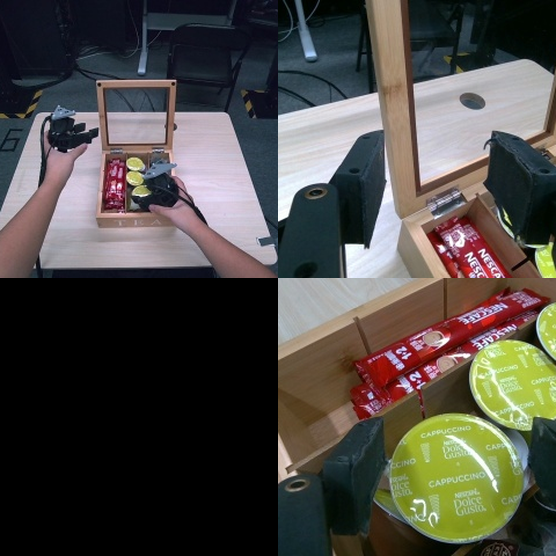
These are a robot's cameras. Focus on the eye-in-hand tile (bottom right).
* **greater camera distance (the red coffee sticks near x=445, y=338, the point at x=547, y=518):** red coffee sticks near x=445, y=338
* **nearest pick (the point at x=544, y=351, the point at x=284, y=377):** point at x=544, y=351
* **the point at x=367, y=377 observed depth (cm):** 17
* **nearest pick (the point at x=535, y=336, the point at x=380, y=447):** point at x=380, y=447
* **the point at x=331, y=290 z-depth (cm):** 30
